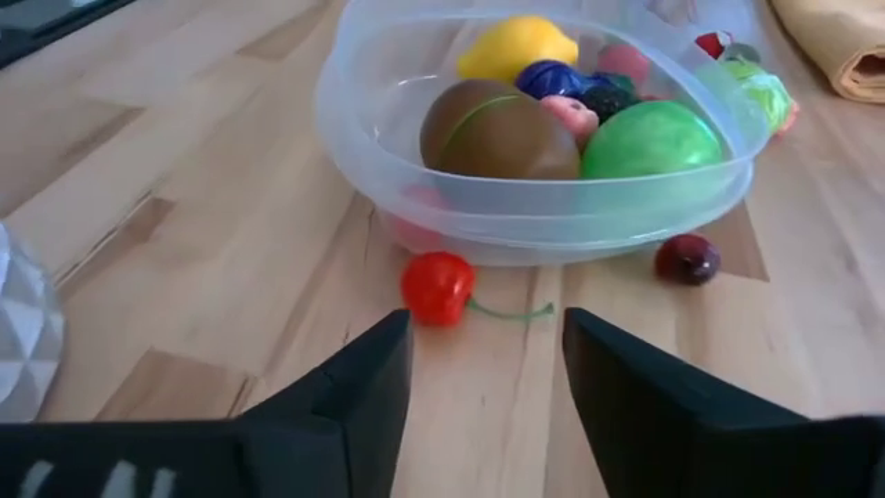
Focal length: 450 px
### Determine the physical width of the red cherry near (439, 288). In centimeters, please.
2.4 centimeters

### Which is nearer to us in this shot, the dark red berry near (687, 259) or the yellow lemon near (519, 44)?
It looks like the dark red berry is nearer.

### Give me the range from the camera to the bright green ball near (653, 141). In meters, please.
The depth is 0.164 meters.

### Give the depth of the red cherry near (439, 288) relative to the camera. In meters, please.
That's 0.151 meters.

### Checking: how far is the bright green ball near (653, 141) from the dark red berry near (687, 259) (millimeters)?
roughly 48 millimeters

